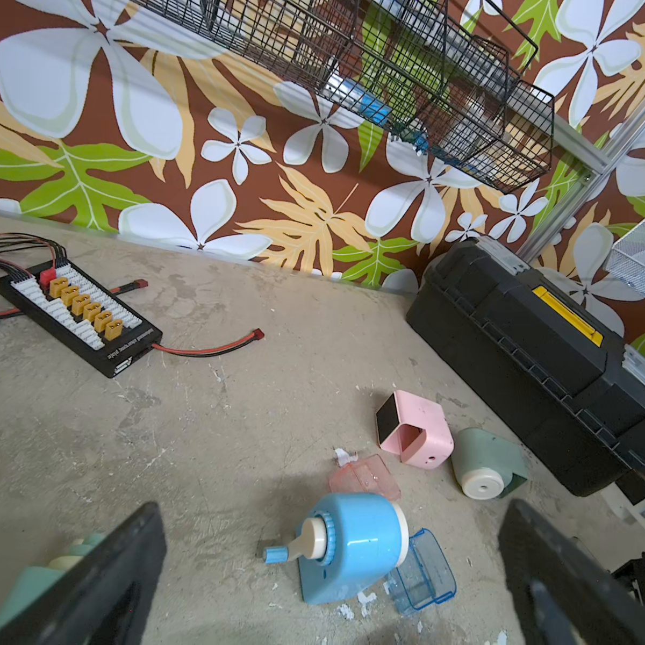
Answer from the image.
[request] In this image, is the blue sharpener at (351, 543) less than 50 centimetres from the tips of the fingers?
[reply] yes
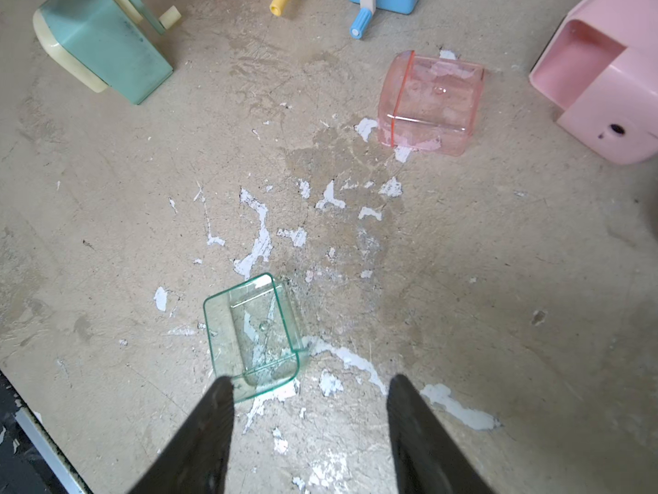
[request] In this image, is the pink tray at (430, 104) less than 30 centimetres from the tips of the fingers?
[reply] yes
